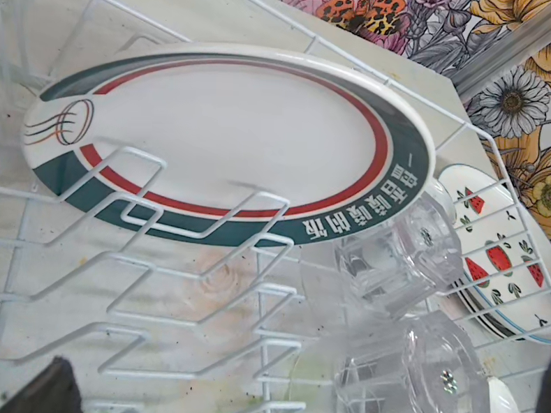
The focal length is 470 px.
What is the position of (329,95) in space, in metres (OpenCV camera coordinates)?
(0.023, -0.043, 0.188)

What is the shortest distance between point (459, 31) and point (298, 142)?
2.089ft

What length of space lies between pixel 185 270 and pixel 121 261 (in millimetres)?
43

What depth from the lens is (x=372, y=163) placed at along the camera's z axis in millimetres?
239

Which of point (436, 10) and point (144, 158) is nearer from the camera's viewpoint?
point (144, 158)

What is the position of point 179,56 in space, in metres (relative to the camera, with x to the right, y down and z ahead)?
(-0.033, -0.050, 0.162)

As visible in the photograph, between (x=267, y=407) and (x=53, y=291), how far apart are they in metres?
0.143

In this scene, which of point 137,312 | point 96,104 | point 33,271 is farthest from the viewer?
point 137,312

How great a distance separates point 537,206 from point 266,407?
0.649 m

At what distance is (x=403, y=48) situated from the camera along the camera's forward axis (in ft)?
2.421

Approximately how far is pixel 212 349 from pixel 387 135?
0.588 feet

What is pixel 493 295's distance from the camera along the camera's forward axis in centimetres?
54.3

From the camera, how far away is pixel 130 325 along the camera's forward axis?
293mm

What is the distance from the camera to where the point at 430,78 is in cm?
75.0

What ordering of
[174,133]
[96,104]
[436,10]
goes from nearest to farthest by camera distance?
[96,104]
[174,133]
[436,10]

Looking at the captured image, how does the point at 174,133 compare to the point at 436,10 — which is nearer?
the point at 174,133

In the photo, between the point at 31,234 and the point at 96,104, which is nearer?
the point at 96,104

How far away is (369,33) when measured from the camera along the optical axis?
687 millimetres

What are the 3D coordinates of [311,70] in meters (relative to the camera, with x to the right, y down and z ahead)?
(0.013, -0.048, 0.170)

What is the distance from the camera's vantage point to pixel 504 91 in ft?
2.668

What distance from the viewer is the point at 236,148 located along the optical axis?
0.230 meters

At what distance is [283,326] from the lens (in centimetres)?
35.8

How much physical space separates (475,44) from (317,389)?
0.654 meters
